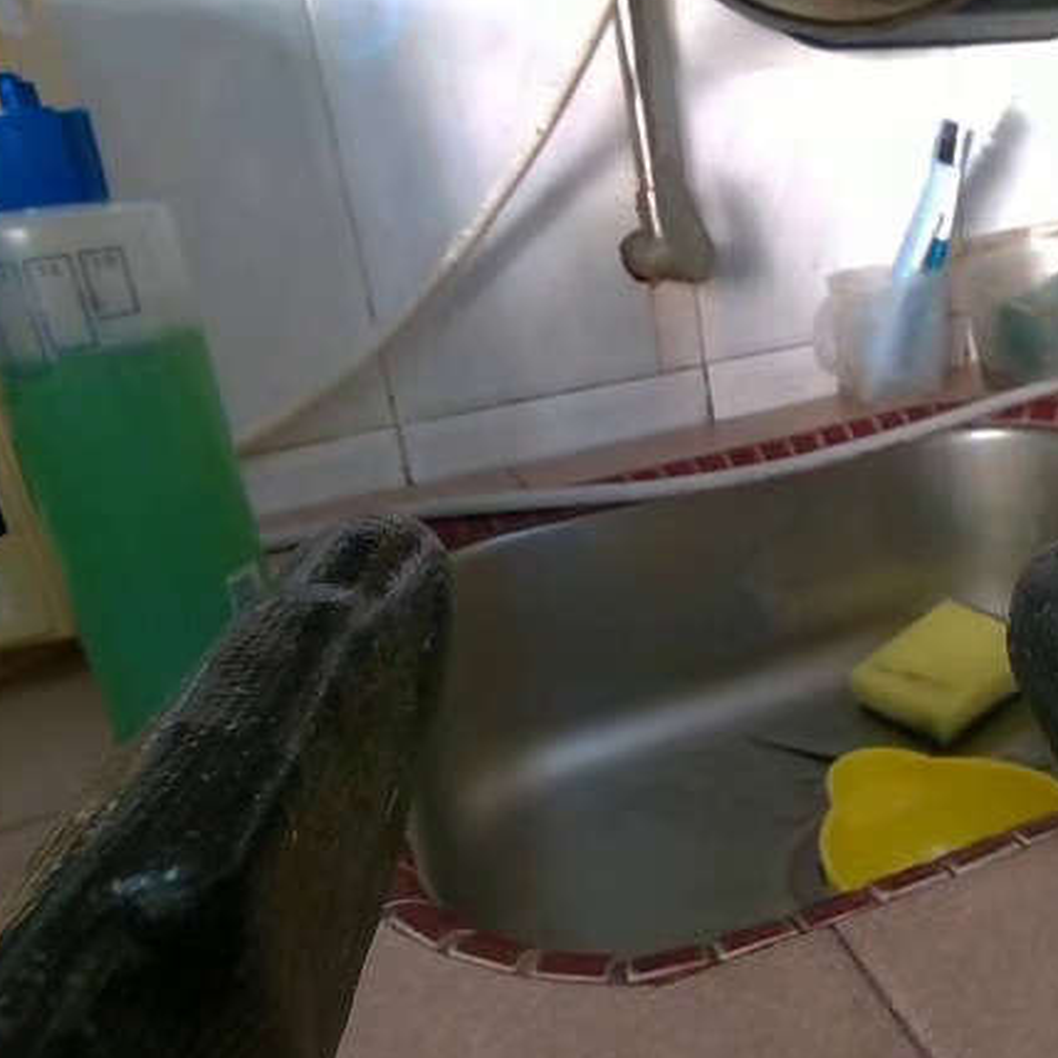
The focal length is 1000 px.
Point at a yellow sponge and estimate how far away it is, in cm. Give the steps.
Pixel: (943, 673)
Edges: (906, 631), (976, 721)
Size in the image = √((976 - 906)² + (721 - 631)²) = 114 px
Physical size ≈ 6.7 cm
Depth = focal length · physical size / size in the image = 1000 · 6.7 / 114 = 58.8 cm
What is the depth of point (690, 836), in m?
0.494
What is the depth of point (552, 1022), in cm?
20.4
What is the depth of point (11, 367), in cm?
26.8
